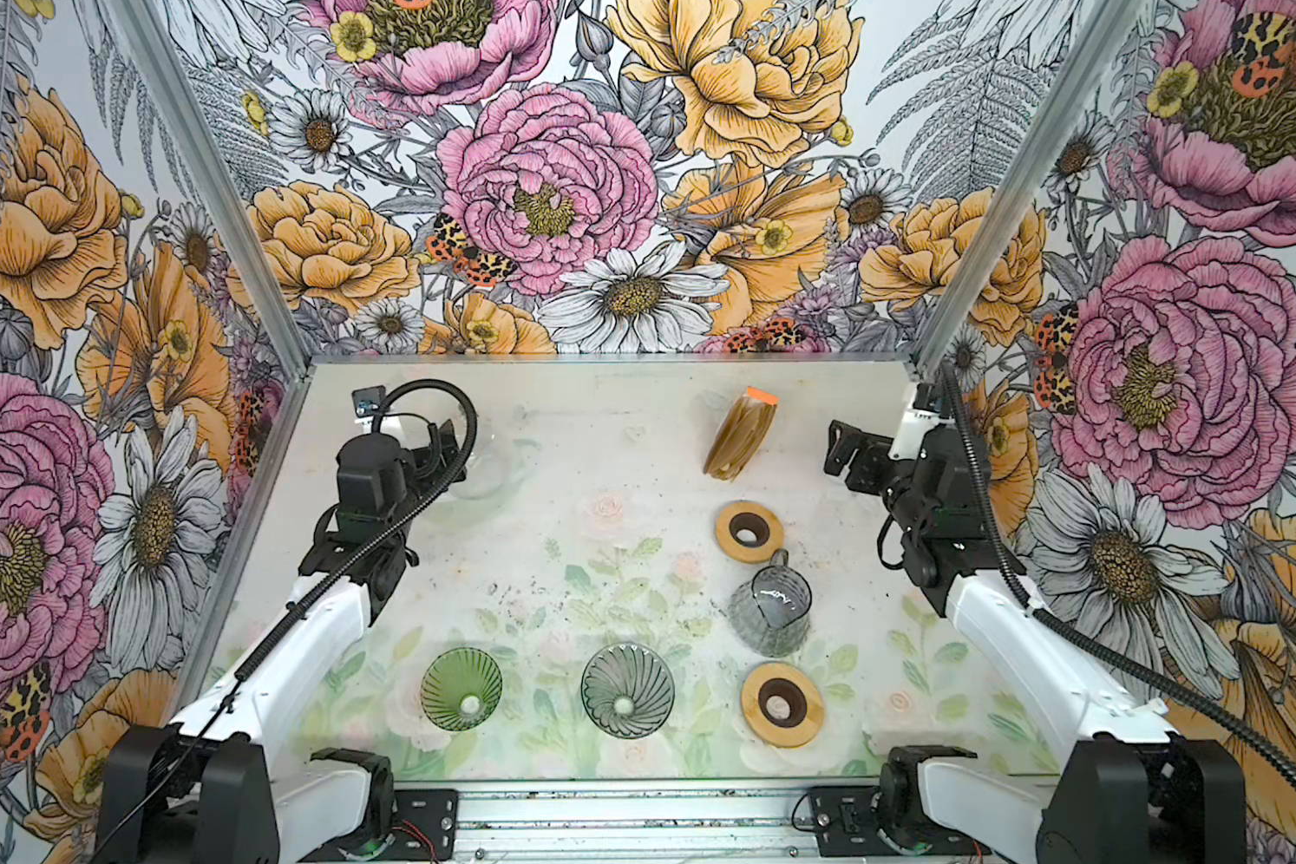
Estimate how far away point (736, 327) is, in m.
1.253
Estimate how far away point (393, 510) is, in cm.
65.9
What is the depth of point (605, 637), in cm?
90.2
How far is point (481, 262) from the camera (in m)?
1.127
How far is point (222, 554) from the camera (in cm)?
103.1
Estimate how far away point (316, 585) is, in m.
0.576
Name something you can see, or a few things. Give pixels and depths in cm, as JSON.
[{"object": "brown coffee filter stack", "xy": [742, 433], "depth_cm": 104.4}, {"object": "grey glass dripper", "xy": [628, 690], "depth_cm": 83.0}, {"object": "green glass dripper", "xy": [462, 687], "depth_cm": 81.8}]
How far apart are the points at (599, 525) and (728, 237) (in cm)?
51.9
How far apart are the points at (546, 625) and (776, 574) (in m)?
0.322
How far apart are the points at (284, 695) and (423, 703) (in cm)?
32.2
